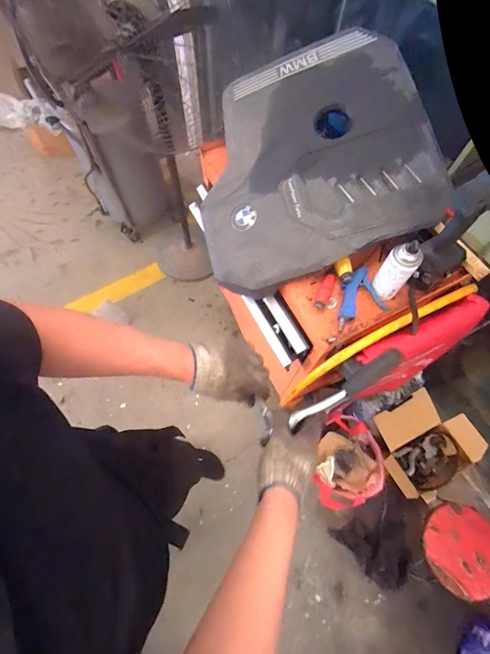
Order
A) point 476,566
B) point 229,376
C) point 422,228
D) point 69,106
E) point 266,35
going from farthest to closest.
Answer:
point 266,35 > point 69,106 > point 476,566 > point 422,228 > point 229,376

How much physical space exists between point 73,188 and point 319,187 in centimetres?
237.8

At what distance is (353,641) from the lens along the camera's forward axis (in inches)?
51.81

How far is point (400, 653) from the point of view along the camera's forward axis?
128.2 centimetres

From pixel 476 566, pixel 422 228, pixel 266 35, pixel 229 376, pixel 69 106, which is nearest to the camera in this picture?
pixel 229 376

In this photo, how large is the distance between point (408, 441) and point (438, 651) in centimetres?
83.0

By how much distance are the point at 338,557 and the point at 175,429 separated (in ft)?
3.962

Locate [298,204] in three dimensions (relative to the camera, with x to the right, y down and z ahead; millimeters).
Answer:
(125, -285, 717)

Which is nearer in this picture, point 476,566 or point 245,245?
point 245,245

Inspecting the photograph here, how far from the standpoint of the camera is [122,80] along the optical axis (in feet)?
4.631

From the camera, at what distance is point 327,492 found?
46.95 inches

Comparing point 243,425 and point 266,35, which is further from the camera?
point 266,35

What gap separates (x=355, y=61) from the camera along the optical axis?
722mm

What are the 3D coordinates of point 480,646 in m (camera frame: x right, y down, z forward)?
(0.937, 1.271, 1.226)

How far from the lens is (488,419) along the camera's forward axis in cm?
151.2

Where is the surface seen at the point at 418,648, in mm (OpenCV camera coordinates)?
(722, 1332, 1278)

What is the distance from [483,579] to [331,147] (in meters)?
1.534

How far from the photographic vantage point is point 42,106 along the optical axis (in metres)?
2.098

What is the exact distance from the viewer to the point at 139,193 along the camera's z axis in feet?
6.498

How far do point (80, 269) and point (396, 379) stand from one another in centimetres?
206.8

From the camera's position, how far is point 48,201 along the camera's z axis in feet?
7.428

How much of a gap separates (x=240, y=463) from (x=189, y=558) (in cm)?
43.5

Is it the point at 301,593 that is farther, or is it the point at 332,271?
the point at 301,593
